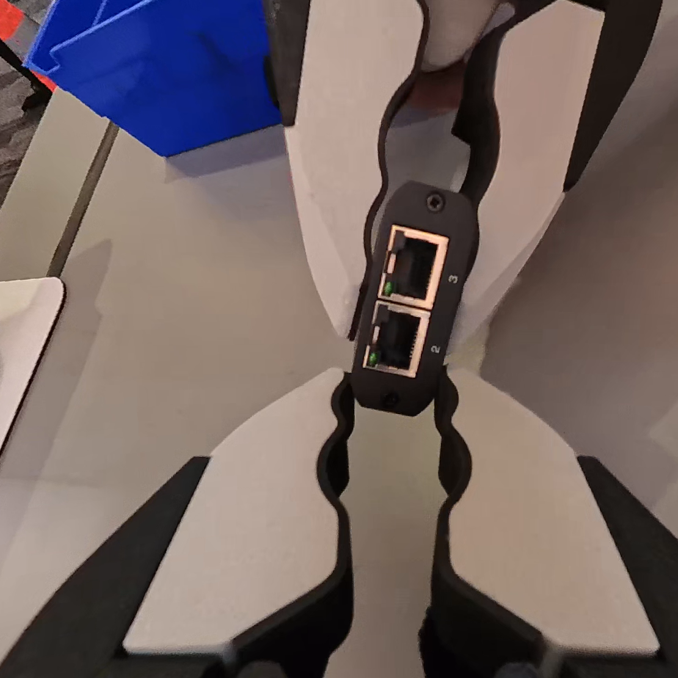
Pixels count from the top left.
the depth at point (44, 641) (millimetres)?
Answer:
The depth is 63 millimetres.
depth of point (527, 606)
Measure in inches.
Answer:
Its depth is about 2.3 inches.
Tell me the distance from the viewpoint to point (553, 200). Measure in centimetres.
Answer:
Looks like 13.3 centimetres.
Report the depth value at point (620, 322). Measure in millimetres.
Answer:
Somewhere near 198 millimetres.
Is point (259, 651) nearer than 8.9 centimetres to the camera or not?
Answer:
Yes.
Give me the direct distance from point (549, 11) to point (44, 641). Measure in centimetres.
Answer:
Straight line: 15.9 centimetres.
